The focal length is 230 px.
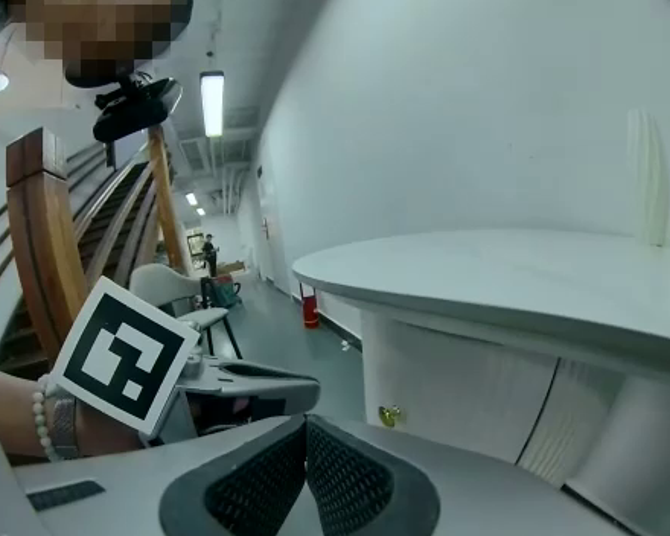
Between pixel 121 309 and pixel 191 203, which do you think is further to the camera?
pixel 191 203

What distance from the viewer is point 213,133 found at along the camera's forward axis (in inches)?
100.53

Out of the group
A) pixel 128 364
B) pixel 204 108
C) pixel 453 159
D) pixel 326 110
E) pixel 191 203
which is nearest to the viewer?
pixel 128 364

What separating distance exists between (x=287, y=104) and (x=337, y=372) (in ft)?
7.173

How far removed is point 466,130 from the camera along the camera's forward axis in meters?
0.616

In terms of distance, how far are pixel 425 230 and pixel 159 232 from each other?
8.472 ft

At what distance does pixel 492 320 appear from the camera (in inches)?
3.63

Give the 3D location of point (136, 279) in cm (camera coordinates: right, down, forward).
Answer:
(-112.9, 2.5, 104.5)

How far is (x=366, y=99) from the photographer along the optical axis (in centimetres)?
97.8

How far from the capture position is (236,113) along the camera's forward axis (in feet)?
9.120

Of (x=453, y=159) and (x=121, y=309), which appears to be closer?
(x=121, y=309)

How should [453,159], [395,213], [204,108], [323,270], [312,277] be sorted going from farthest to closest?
[204,108] → [395,213] → [453,159] → [323,270] → [312,277]

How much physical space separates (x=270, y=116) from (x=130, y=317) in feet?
9.507

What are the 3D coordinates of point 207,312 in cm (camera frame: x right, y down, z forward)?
(-72.7, 24.2, 117.9)

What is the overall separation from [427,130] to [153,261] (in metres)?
2.157

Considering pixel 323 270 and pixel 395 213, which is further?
pixel 395 213

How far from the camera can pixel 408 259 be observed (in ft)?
0.742

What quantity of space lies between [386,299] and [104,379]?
16.7cm

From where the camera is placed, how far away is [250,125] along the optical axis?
9.770 feet

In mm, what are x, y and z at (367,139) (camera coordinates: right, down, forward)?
(158, -599, 1037)

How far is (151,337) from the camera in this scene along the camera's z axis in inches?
3.95

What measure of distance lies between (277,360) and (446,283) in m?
1.544

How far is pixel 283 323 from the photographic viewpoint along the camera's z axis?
2140 millimetres
